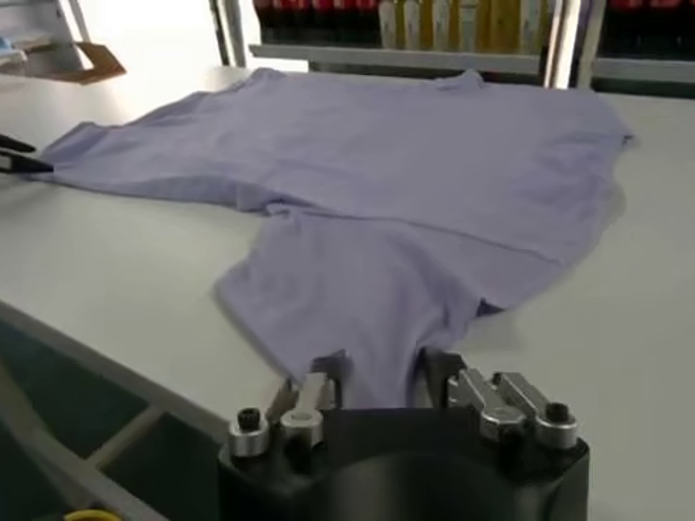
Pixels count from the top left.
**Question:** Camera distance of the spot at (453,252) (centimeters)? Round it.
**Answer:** 30 centimeters

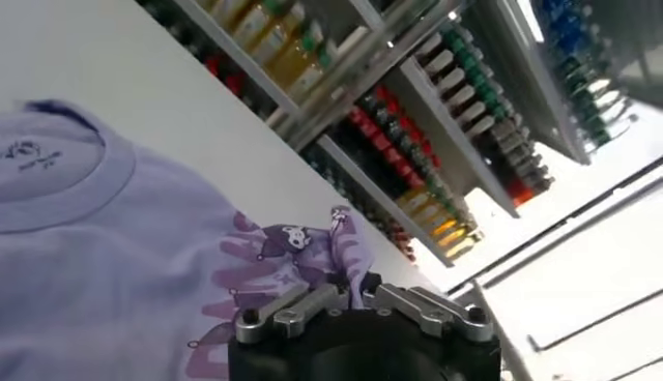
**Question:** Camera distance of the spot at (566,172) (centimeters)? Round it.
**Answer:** 162 centimeters

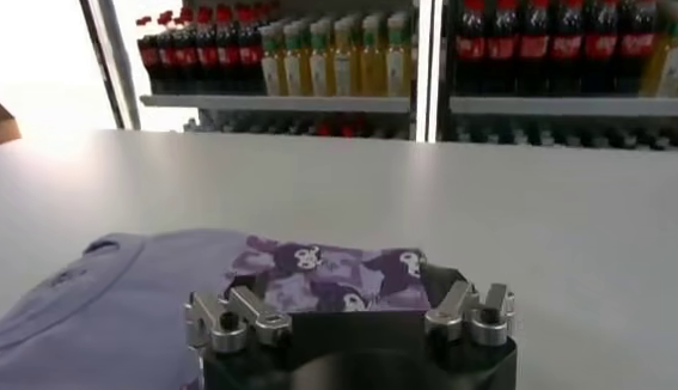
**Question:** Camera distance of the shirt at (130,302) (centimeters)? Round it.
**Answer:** 28 centimeters

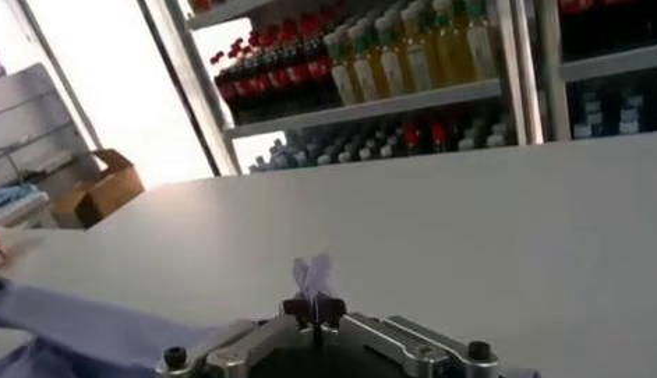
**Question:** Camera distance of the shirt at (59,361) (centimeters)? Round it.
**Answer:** 45 centimeters

